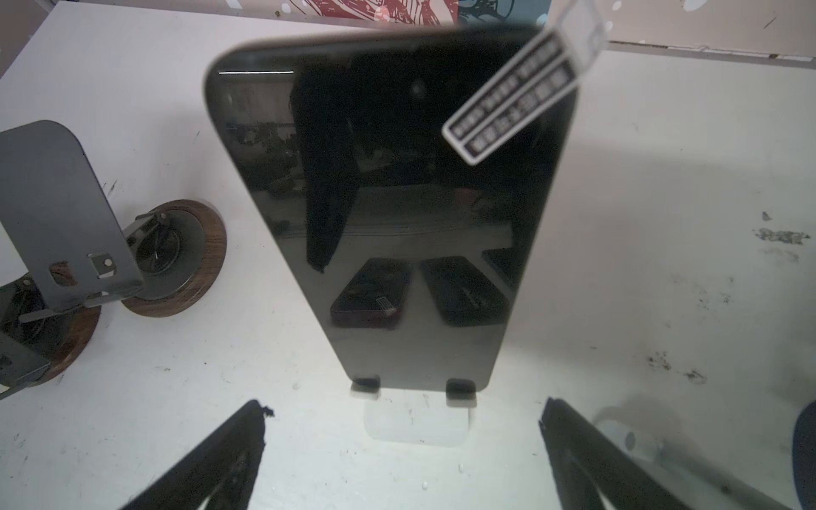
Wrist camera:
Operator: How far in front of the tool tip does the dark phone located at (x=366, y=305) sit along the gripper's pointing direction, ignoring sideways offset? [centimeters] Leave out the unit.
Robot: 1.9
Operator: Aligning with the dark phone located at (x=366, y=305). Lateral correction? Vertical correction? [centimeters]
Robot: 1.4 to the left, 2.7 up
